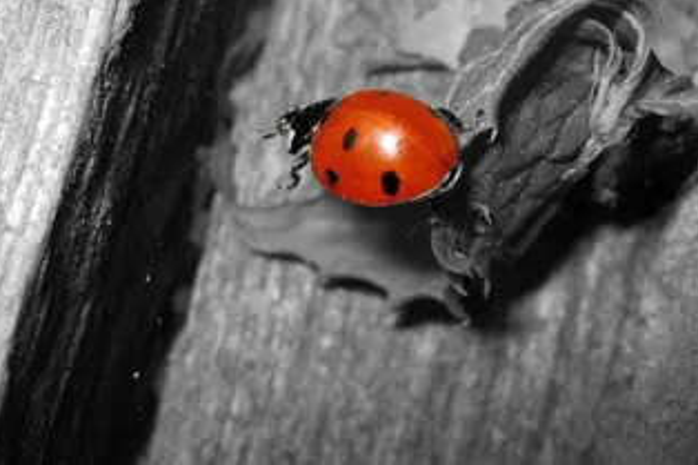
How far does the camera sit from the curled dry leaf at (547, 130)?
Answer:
6.7 centimetres.
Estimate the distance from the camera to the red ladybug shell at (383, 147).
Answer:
6.9 centimetres.
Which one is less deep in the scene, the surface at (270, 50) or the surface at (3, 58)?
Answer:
The surface at (3, 58).
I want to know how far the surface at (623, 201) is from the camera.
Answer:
7.4 centimetres.
